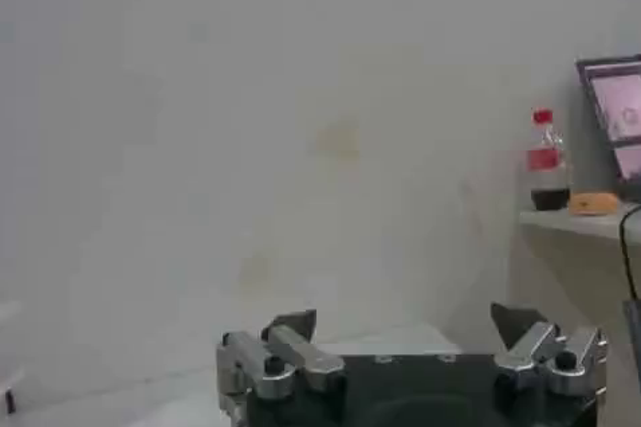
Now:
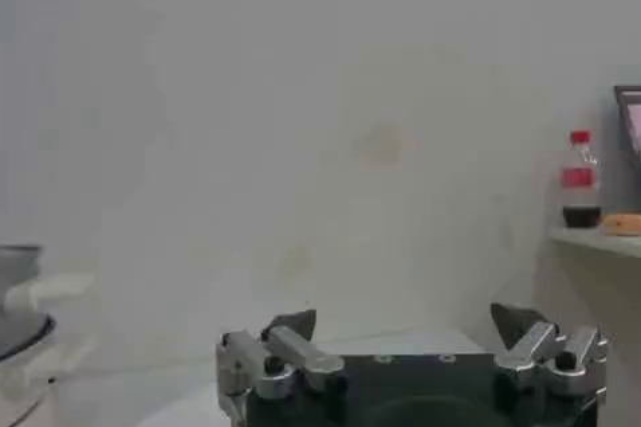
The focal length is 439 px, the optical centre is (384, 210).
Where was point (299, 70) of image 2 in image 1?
[244, 71]
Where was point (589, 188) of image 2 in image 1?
[556, 169]
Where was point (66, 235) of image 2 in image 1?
[13, 261]
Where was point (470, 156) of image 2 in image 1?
[431, 145]
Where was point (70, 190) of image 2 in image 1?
[12, 213]
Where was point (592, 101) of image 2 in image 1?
[554, 79]
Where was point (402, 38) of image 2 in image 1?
[350, 29]
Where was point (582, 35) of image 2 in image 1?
[539, 11]
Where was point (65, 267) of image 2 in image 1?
[15, 294]
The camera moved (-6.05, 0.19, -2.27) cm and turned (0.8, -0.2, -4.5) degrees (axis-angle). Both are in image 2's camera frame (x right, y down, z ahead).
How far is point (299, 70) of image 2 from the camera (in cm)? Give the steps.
Same point in image 1: (244, 71)
Lens distortion: small
Corrected for the turn = (244, 71) rotated by (-0.8, 0.2, 4.5) degrees = (257, 67)
Parallax in x = 257 - 299 = -42 px
Pixels from centre = 257 - 384 = -127 px
Depth = (focal length · move right - pixels from centre · move ahead) / parallax = (439 · (-6.05) - (-127) · (-2.27)) / (-42) = (-2655.95 - 288.29) / (-42) = -2944.24 / (-42) = 70.1 cm
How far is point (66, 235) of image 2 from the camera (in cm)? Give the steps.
Same point in image 1: (13, 261)
Lens distortion: too large to triangulate
Estimated depth ≈ 63.3 cm
